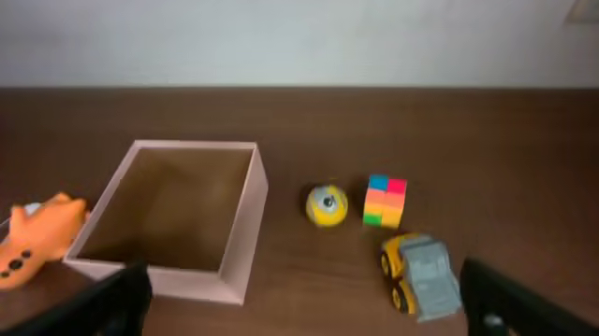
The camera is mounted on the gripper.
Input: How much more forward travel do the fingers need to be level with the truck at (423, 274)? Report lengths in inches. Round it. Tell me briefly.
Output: Estimated 7 inches.
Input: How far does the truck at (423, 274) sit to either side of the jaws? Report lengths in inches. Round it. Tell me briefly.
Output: My estimate is 5 inches right.
